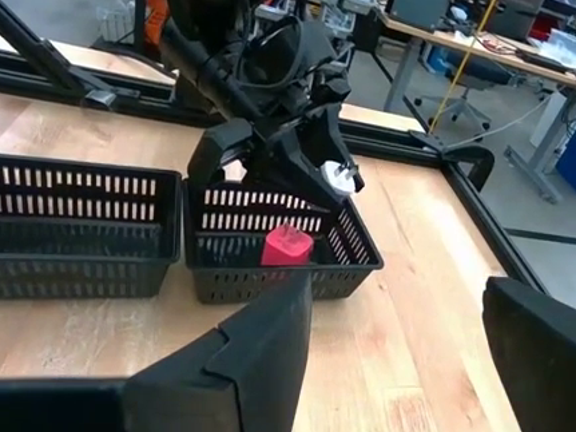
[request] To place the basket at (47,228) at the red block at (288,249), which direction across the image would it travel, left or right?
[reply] right
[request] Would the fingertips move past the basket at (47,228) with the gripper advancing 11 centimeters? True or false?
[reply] false
